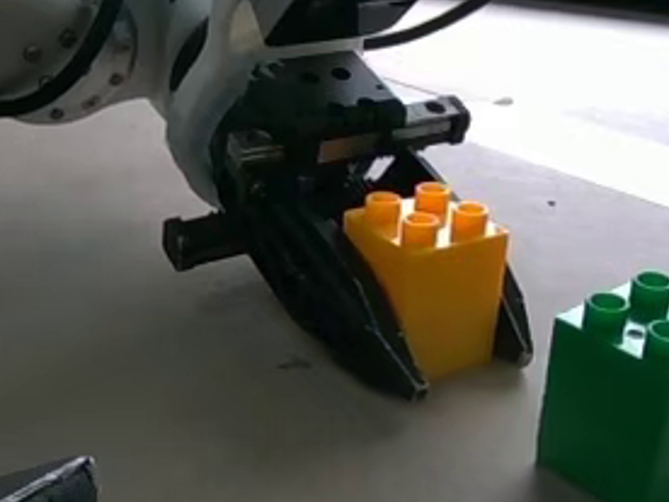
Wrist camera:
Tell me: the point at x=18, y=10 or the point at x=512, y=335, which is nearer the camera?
the point at x=512, y=335

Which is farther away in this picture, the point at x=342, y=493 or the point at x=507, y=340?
the point at x=507, y=340

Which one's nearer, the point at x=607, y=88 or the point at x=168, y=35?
the point at x=168, y=35

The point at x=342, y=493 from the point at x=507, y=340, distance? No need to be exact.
3 inches

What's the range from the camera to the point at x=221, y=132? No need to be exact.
11 inches

